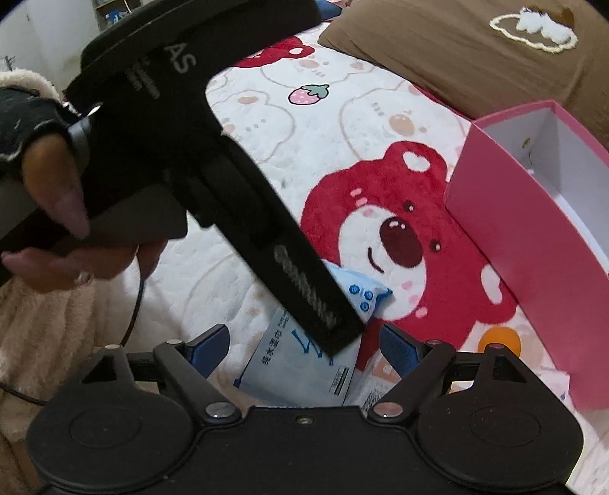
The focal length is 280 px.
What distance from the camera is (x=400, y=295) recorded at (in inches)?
9.08

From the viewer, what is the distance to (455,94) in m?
0.33

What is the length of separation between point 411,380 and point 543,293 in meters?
0.21

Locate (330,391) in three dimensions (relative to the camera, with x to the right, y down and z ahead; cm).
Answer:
(1.9, 8.9, 18.3)

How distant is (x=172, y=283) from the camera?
0.24m

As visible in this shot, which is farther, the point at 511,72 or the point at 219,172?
the point at 511,72

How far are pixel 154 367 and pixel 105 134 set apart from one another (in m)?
0.07

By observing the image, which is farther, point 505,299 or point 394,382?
point 505,299

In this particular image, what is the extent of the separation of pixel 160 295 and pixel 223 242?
0.08 m

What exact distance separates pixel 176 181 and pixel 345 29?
2.002 feet

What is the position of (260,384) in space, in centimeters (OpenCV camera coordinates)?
(-3.0, 8.5, 18.8)

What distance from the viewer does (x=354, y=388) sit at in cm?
18.5

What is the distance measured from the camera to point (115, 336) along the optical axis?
0.21 metres

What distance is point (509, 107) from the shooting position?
0.893 feet

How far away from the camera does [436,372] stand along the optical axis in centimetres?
7.1

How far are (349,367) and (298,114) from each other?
0.34m

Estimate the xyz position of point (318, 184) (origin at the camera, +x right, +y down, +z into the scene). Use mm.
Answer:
(16, -84, 291)

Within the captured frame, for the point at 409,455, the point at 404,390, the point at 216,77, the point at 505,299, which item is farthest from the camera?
the point at 216,77

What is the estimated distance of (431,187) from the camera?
0.932ft

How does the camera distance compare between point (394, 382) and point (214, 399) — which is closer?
point (214, 399)

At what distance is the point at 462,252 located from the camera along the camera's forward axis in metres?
0.24

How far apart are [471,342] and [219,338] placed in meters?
0.20

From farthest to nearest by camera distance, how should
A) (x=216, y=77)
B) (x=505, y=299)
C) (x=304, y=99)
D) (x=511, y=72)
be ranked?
1. (x=216, y=77)
2. (x=304, y=99)
3. (x=511, y=72)
4. (x=505, y=299)
